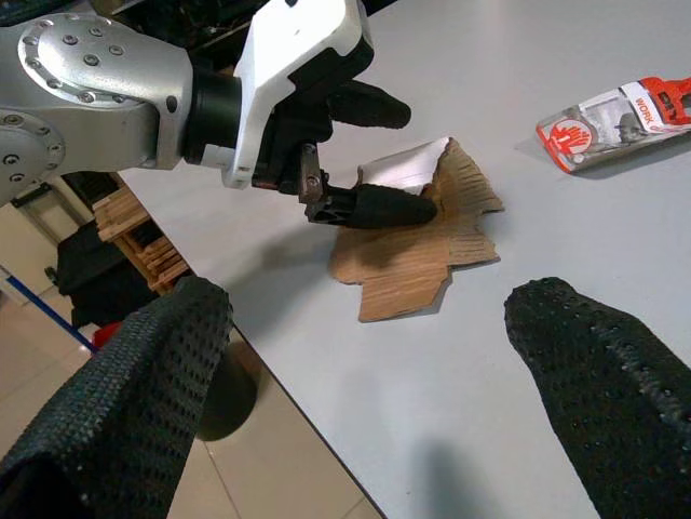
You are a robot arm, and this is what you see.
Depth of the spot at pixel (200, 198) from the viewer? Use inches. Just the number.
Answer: 15.2
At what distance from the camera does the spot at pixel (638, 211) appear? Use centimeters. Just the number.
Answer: 20.8
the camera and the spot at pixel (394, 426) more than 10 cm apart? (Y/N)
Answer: Y.
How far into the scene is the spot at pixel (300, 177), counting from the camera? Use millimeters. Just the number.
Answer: 209
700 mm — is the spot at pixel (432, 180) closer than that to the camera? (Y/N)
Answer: Y.
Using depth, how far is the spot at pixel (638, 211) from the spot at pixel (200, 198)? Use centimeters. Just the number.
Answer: 32.1
